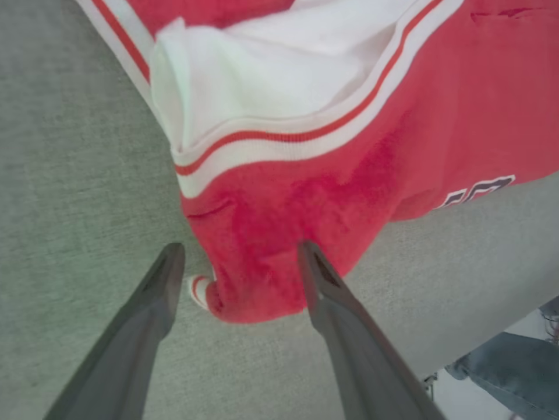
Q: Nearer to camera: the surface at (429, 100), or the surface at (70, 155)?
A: the surface at (70, 155)
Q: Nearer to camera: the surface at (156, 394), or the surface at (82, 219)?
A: the surface at (82, 219)
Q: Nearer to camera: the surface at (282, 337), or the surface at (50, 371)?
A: the surface at (50, 371)
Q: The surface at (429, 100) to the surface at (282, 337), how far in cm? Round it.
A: roughly 15 centimetres
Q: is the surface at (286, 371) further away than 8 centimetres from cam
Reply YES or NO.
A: YES
